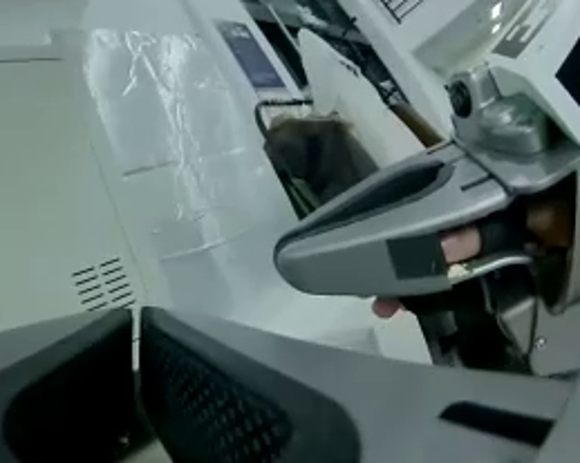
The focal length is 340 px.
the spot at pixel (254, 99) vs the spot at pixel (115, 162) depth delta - 1143 mm
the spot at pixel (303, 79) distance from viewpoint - 2785 mm
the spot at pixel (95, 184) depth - 391 mm
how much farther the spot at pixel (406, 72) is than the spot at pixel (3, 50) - 4688 mm
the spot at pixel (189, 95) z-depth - 690 mm
